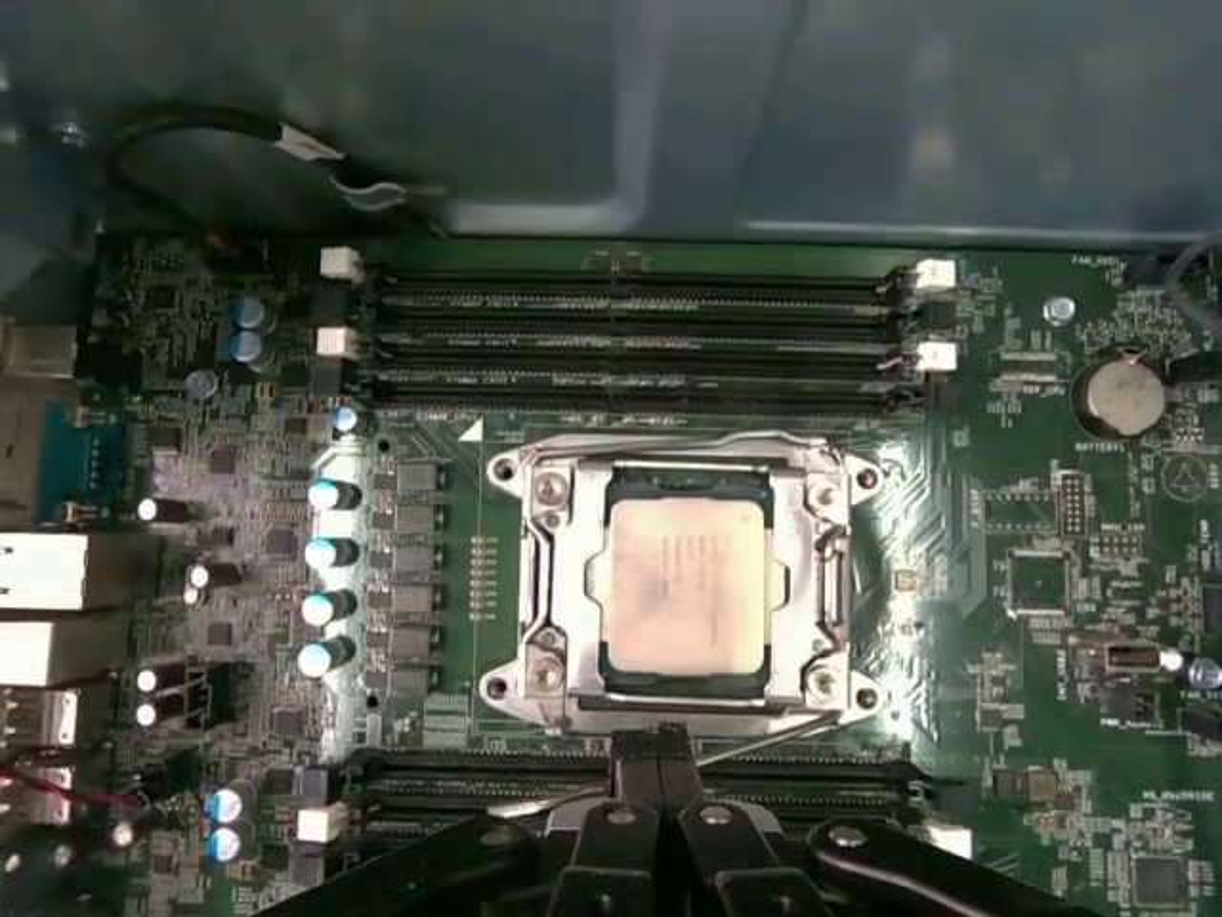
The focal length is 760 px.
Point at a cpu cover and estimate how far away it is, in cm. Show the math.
Location: (831, 575)
Opposite edges: (520, 583), (850, 588)
Size in pixels = sqrt((850 - 520)^2 + (588 - 583)^2) = 330 px
Actual size: about 8.3 cm
Depth = focal length * actual size / size in pixels = 760 * 8.3 / 330 = 19.1 cm
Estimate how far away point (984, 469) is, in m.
0.198
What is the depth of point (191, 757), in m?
0.192
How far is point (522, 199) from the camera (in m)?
0.192
